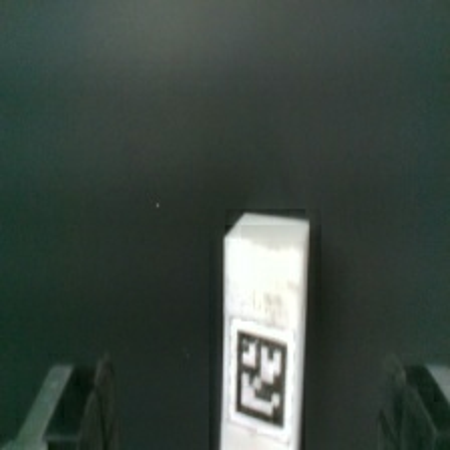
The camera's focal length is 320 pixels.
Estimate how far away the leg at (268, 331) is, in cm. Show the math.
True span ≈ 3.1 cm
Endpoints: (224, 331), (304, 332)
Apparent span = √((304 − 224)² + (332 − 331)²) = 80 px
Depth = focal length × true span / apparent span = 320 × 3.1 / 80 = 12.4 cm
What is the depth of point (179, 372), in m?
0.171
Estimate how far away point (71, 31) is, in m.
0.169
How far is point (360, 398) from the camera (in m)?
0.143
